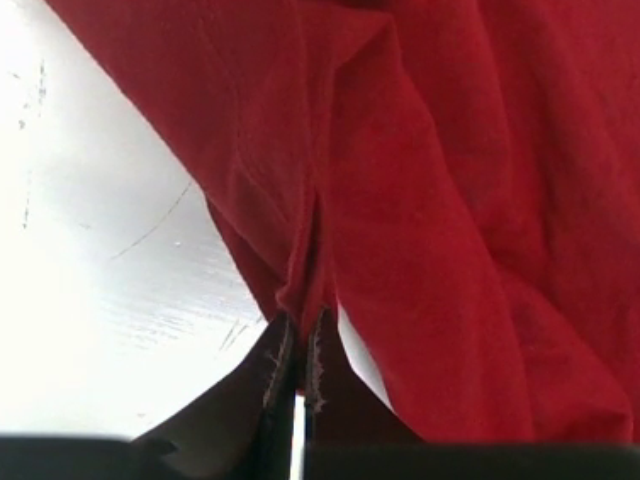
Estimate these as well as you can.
Which is closer to where the photo was taken from, the surface at x=545, y=297 or the surface at x=418, y=267?
A: the surface at x=545, y=297 B: the surface at x=418, y=267
Answer: B
how far is it the surface at x=542, y=70 to the surface at x=55, y=72
A: 0.169 m B: 0.083 m C: 0.343 m
Answer: A
So how far away from us is the surface at x=55, y=72 in this picture?
A: 0.369 m B: 0.196 m C: 0.104 m D: 0.694 m
Answer: B
Range to the surface at x=416, y=380?
A: 0.459 m B: 0.121 m C: 0.062 m D: 0.236 m
Answer: D
camera to the surface at x=101, y=148 distance pls
A: 0.326 m B: 0.084 m C: 0.208 m D: 0.132 m
Answer: C
What's the z-distance of the surface at x=542, y=70 from the camera?
A: 0.129 m B: 0.247 m C: 0.067 m D: 0.035 m
Answer: B
Along the viewing direction, how far away is the surface at x=433, y=0?
A: 0.214 m B: 0.115 m C: 0.397 m
Answer: A
